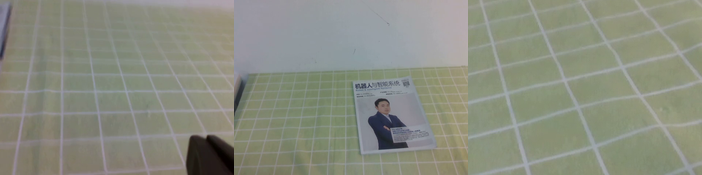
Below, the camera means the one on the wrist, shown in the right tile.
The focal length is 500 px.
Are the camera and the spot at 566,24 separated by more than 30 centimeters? Yep.
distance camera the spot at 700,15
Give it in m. 0.492 meters.
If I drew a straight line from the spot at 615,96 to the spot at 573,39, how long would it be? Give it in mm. 96 millimeters.
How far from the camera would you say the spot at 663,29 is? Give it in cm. 47.9 centimeters.
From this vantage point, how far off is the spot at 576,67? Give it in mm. 442 millimeters.
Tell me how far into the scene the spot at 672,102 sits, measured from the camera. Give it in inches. 15.6 inches.
